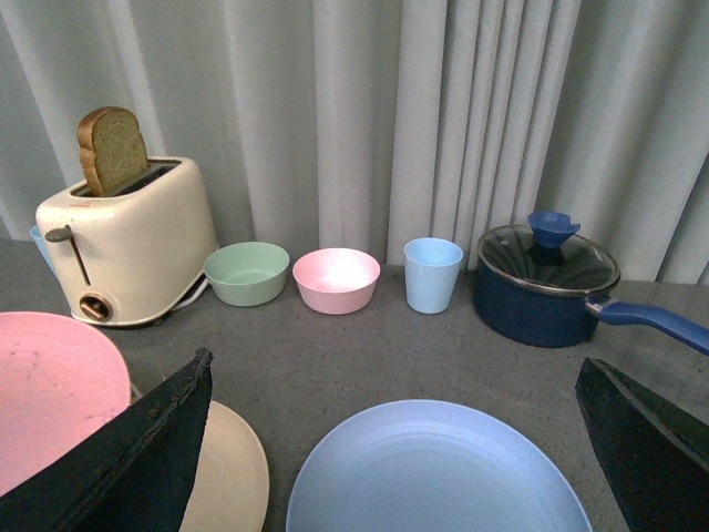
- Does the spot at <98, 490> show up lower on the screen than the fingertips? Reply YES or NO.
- YES.
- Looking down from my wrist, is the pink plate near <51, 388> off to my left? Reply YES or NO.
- YES.
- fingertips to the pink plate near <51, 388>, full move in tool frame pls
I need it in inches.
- In the end effector's own frame, reaching the pink plate near <51, 388> takes a move of 9.4 in left, 6.8 in down and 6.5 in forward.
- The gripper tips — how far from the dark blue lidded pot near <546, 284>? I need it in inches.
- Estimated at 17.5 in.
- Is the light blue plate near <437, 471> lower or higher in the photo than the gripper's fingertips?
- The light blue plate near <437, 471> is lower in the photo.
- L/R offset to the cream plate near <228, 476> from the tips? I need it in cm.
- It's 11.4 cm left.
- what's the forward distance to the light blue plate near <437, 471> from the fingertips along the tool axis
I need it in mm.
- 169 mm from the fingertips.
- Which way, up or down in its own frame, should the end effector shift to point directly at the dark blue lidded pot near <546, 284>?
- You'd move down.
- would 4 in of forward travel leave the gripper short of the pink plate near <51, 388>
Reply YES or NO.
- YES.
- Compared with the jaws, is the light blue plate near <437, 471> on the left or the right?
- Confirmed: right.
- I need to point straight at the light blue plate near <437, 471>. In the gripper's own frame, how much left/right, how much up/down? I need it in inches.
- It's 2.5 in right and 10.8 in down in the gripper's frame.
